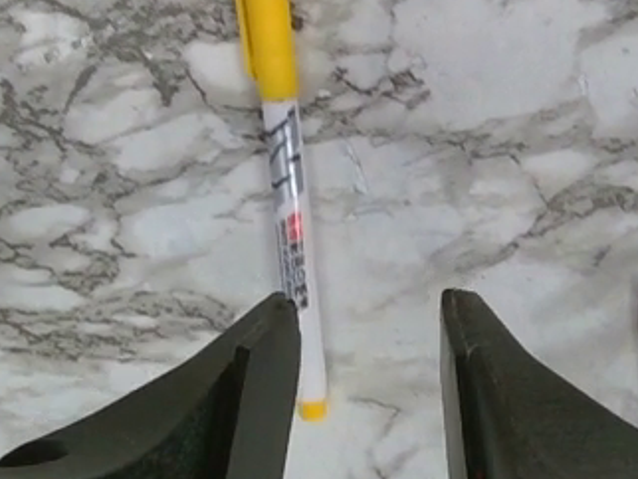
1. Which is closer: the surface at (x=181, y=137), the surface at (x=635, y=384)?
surface at (x=181, y=137)
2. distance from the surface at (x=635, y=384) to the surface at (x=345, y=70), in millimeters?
147
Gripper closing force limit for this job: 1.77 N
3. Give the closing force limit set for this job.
1.77 N
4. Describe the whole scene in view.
A white marker or pen with a yellow cap lies on a white surface with grey marble-like veining. Two dark gripper fingers reach in from the bottom of the view, spread apart.
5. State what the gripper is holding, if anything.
The gripper isn't holding anything; its fingers are open.
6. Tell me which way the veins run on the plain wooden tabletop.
The surface isn't wood; it's marble-patterned.
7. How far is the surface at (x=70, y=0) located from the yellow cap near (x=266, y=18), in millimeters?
53
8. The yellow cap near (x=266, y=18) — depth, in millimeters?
208
